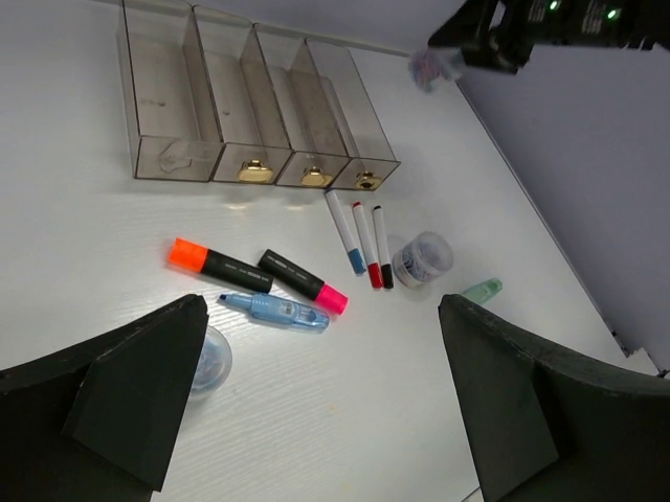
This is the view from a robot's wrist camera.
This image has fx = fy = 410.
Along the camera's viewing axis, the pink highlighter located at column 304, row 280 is 44.1 centimeters out.
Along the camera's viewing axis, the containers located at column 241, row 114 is 53.1 centimeters out.
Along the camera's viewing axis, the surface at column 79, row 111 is 42.0 centimeters out.
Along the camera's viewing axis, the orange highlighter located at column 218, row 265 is 40.1 centimeters out.
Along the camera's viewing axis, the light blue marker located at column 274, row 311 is 41.1 centimeters out.
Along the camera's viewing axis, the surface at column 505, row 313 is 60.5 centimeters out.
